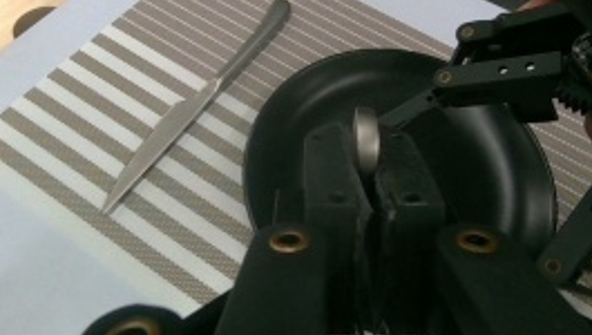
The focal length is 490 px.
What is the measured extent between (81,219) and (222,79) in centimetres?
14.3

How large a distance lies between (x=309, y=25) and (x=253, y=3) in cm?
5.5

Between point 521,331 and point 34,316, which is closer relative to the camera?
point 521,331

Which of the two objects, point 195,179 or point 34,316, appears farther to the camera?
point 195,179

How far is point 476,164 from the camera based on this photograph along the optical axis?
13.77 inches

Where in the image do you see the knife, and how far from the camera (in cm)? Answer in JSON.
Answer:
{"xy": [193, 106], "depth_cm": 36.6}

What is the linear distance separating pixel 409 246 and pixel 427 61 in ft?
1.043

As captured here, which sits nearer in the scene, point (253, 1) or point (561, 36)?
point (561, 36)

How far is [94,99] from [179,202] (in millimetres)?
109

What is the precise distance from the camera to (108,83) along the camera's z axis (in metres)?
0.373

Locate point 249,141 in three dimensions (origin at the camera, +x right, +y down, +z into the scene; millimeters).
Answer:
(-31, -18, 328)

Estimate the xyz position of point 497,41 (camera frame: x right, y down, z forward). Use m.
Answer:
(0.085, -0.053, 0.198)

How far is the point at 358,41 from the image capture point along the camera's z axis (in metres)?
0.409

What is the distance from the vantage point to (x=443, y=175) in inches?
13.58

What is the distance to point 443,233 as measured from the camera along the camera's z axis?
0.243 feet

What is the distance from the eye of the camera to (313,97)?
0.361 metres

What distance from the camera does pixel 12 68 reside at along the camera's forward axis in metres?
0.375

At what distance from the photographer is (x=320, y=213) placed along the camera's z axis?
0.260ft
